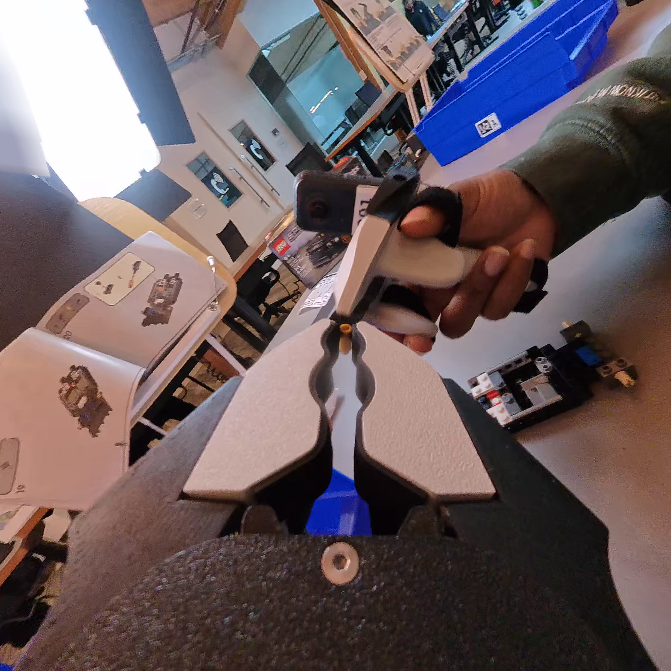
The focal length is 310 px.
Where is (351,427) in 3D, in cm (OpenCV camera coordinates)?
(1.7, 9.9, 32.4)

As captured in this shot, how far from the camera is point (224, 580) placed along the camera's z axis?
0.045 meters

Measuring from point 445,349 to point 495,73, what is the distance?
0.525 meters

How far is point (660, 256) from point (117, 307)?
21.09 inches

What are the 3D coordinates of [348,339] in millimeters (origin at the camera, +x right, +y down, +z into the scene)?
(6, 2, 133)

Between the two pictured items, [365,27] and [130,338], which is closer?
[130,338]

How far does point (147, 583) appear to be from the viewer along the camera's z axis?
0.150 ft

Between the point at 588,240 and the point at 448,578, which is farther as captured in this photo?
the point at 588,240

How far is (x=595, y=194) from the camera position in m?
0.195

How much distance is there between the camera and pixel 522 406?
207 millimetres

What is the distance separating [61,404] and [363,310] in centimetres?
35.4

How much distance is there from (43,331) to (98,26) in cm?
44.7

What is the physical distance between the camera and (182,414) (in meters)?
1.902

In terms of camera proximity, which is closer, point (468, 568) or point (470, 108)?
point (468, 568)

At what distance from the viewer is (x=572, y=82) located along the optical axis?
0.491 meters

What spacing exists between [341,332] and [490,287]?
107 mm

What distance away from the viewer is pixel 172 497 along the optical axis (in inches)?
2.41

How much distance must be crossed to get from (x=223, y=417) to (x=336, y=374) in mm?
338

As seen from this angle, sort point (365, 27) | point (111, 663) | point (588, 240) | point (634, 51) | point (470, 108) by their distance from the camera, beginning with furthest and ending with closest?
1. point (365, 27)
2. point (470, 108)
3. point (634, 51)
4. point (588, 240)
5. point (111, 663)

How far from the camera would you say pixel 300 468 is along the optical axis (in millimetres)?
66

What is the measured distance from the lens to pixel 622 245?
0.801ft

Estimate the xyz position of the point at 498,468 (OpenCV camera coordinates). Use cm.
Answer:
(3.6, 3.0, 6.6)

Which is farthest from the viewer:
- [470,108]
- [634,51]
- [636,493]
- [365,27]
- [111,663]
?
[365,27]
